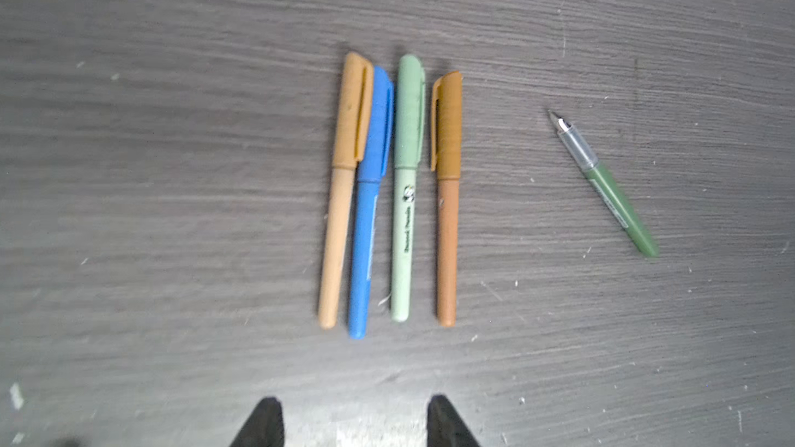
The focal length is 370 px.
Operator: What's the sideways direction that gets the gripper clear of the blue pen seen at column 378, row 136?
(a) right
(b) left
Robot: b
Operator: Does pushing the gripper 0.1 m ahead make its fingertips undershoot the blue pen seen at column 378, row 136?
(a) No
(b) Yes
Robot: b
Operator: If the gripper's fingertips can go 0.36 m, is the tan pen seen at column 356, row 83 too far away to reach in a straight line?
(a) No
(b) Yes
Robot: a
